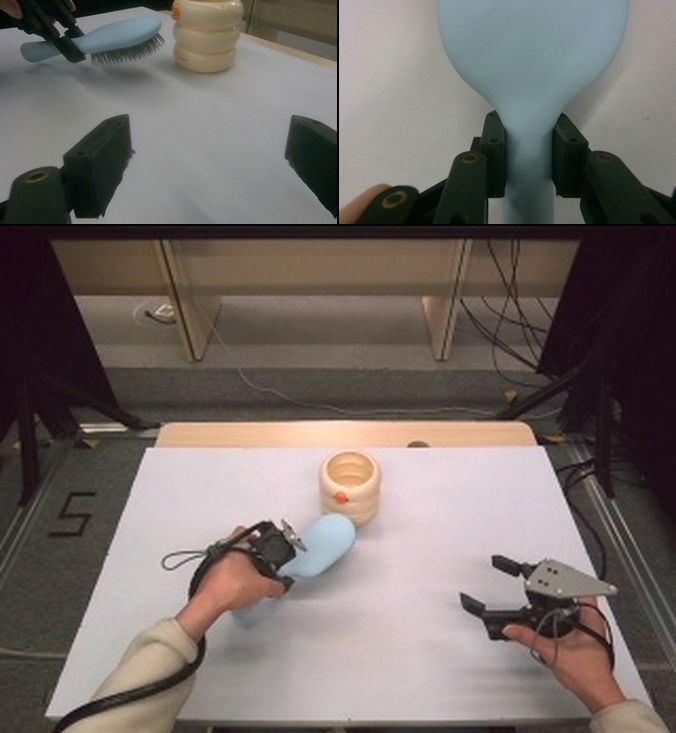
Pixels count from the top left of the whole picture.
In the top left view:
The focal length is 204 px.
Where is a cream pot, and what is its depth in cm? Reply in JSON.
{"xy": [205, 38], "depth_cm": 28.1}
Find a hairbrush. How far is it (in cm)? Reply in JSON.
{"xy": [118, 35], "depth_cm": 25.3}
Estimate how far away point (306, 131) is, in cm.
8.3
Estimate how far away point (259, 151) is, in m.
0.204
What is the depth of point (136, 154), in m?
0.197
